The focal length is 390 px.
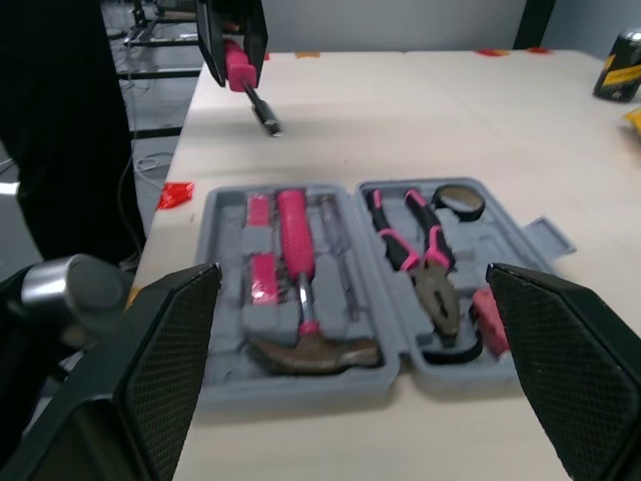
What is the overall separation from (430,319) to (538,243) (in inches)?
4.77

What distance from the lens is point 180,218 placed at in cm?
33.4

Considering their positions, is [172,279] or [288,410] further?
[288,410]

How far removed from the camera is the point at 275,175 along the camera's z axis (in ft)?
1.284

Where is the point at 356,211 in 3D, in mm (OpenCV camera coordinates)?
(27, -22, 321)

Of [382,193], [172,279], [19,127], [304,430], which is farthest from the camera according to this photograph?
[19,127]

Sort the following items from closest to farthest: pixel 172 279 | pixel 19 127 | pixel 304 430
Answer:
pixel 172 279 → pixel 304 430 → pixel 19 127

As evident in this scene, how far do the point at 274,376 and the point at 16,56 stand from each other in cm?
92.5

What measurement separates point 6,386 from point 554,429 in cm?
34.9

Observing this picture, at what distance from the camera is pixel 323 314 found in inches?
9.58

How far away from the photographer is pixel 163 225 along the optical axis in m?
0.327

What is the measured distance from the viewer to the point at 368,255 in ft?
0.918

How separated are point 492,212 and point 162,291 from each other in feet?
1.035

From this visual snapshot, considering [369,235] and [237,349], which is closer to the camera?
[237,349]

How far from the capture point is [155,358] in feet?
0.209

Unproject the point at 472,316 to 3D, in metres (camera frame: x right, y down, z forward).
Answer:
(0.095, 0.050, 0.245)

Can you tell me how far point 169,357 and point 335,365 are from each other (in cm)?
15.5

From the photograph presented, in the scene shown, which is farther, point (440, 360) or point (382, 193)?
point (382, 193)

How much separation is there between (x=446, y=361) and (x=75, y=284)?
342 mm

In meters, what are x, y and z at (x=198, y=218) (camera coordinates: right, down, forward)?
(-0.107, -0.017, 0.334)

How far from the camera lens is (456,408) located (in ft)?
0.692

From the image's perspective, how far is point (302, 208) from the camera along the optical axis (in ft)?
1.063

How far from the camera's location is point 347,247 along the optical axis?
0.291 meters
